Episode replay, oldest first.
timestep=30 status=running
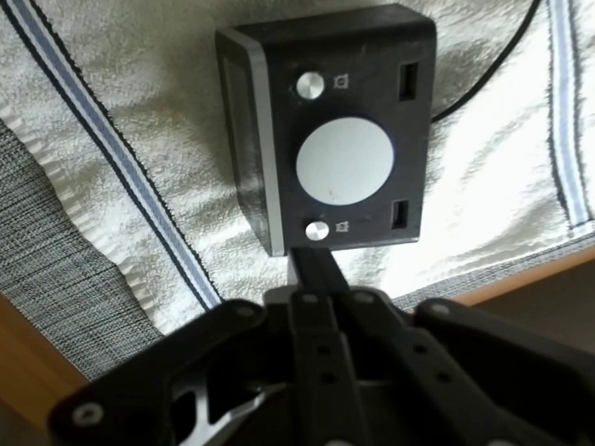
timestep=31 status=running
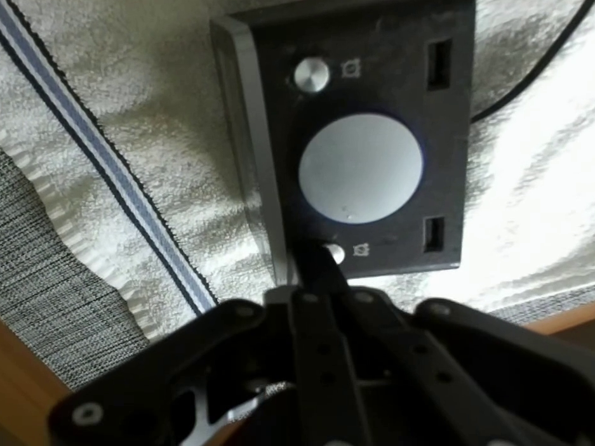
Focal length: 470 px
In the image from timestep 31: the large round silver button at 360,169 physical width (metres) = 0.038
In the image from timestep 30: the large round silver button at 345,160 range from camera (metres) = 0.186
